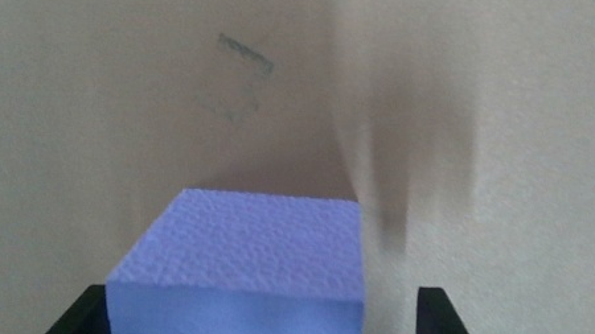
> Estimate the left/right move needed to align the gripper with the purple block. (in millimeters)
4 mm to the left
